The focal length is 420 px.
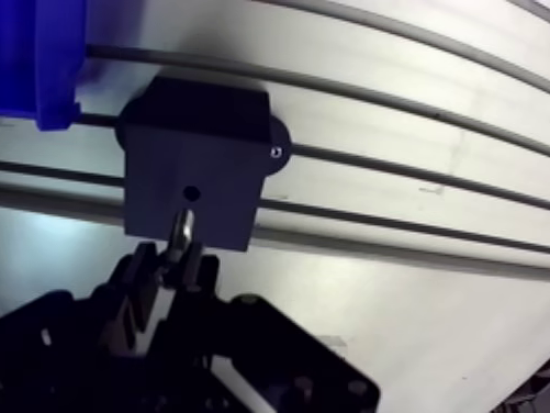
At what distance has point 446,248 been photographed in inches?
14.00

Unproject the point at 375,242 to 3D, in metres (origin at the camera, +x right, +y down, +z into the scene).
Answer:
(0.085, 0.030, 0.346)

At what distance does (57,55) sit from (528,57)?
30.1 centimetres

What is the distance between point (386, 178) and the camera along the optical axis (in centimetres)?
30.7

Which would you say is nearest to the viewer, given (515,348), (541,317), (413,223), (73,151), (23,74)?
(23,74)

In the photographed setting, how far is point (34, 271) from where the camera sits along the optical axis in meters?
0.337

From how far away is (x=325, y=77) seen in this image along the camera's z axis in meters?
0.258

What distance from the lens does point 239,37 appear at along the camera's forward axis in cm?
24.0

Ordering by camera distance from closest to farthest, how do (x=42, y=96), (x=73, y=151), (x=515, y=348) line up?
(x=42, y=96), (x=73, y=151), (x=515, y=348)

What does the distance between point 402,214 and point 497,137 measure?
10.0cm

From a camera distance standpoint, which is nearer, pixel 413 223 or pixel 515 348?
pixel 413 223

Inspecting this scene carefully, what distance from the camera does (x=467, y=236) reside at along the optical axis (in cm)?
35.1

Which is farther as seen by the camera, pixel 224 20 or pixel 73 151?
pixel 73 151

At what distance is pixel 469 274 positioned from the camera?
0.358 m

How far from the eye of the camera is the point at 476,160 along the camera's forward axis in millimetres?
300

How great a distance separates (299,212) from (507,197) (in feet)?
0.607

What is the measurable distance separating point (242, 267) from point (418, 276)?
15.6 cm

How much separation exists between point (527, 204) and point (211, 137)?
0.289m

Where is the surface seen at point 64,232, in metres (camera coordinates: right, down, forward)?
(-0.169, 0.020, 0.309)

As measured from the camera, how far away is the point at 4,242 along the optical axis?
1.027ft

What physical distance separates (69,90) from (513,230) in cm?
37.5

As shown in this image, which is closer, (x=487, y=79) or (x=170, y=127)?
(x=170, y=127)

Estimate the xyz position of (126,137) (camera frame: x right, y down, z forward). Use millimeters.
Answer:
(-74, -35, 201)
